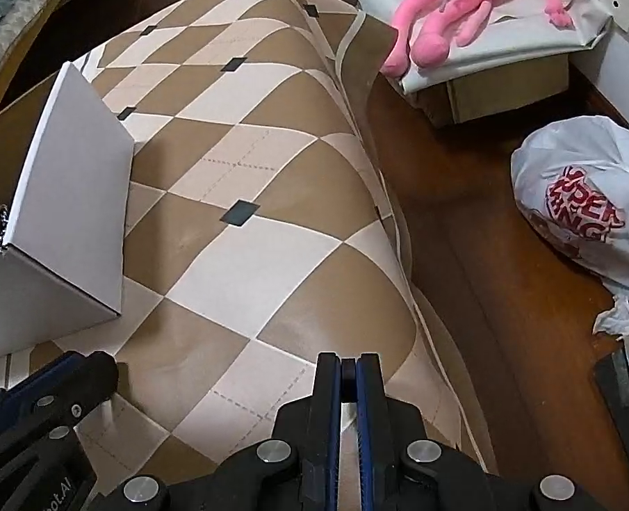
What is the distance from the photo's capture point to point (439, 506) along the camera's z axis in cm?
6.0

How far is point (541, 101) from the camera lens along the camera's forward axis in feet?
2.201

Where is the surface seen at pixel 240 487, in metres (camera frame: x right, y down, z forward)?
(-0.013, 0.039, 0.065)

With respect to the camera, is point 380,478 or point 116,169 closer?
point 380,478

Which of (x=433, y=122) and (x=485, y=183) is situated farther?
(x=433, y=122)

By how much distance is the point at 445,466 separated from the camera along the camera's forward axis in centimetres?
6.9

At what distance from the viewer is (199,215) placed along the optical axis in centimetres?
19.8

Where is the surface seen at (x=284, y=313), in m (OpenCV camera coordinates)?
(-0.011, 0.022, 0.161)

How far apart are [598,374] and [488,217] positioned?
292 mm

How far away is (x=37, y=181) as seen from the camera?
0.146 m

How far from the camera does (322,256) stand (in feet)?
0.547

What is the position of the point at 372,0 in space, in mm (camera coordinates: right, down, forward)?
(99, -473, 690)

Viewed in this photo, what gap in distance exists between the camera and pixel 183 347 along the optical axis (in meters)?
0.167

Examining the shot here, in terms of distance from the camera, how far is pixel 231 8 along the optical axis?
0.297 metres

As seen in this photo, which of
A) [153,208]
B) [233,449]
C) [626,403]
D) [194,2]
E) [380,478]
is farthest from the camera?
[626,403]

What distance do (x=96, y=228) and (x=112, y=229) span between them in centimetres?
1.3

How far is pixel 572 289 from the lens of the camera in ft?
1.762

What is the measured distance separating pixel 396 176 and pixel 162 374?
0.610 meters

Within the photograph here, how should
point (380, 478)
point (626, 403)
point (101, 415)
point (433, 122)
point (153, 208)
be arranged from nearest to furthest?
point (380, 478)
point (101, 415)
point (153, 208)
point (626, 403)
point (433, 122)

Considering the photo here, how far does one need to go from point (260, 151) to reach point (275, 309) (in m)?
0.083

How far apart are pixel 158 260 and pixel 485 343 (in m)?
0.483

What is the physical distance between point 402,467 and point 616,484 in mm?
566

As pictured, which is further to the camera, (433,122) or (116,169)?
(433,122)
